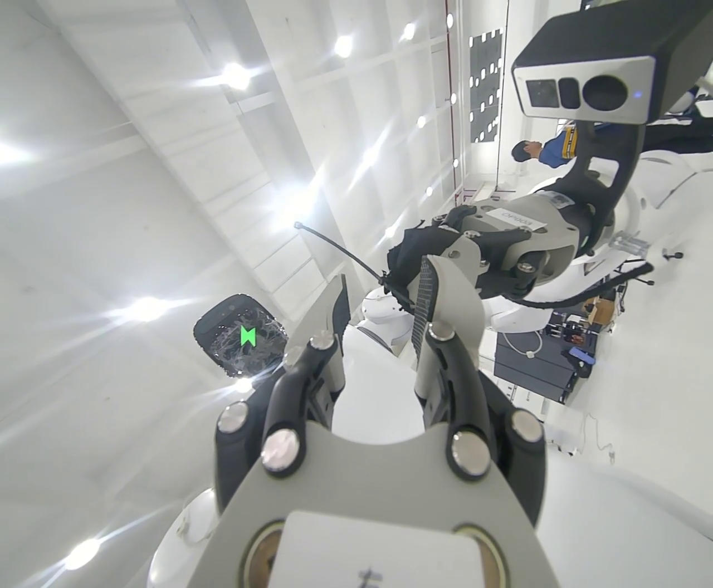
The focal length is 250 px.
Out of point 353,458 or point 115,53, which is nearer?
point 353,458

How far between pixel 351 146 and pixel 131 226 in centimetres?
379.7

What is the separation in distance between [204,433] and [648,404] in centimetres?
580.0

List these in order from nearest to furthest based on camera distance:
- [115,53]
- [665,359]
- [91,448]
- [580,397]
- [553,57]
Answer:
[553,57] → [665,359] → [115,53] → [91,448] → [580,397]

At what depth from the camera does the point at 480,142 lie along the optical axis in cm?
712.6

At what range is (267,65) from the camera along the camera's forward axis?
12.401 ft

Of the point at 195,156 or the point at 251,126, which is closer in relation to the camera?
the point at 195,156

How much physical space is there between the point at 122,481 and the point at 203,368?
171.2 cm

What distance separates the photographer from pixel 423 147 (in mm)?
6521

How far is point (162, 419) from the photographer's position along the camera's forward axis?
12.146 ft

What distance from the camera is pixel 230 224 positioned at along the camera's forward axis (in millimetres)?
3967

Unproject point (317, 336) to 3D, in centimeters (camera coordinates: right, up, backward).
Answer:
(-2.2, -2.2, -8.9)

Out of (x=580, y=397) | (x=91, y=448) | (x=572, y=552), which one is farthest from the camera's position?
(x=580, y=397)

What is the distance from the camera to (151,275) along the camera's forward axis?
3461 mm

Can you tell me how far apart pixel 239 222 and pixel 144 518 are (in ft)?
15.335

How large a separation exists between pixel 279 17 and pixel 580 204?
17.785ft

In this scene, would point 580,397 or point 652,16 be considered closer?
point 652,16

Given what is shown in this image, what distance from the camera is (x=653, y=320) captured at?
2.439 m

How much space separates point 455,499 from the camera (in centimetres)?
5.3

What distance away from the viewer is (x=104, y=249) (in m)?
3.091

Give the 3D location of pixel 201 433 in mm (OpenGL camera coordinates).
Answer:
(-2933, -2632, -4123)

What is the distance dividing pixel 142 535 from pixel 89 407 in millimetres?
2264

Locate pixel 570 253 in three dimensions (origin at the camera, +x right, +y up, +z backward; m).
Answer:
(0.122, 0.014, -0.157)
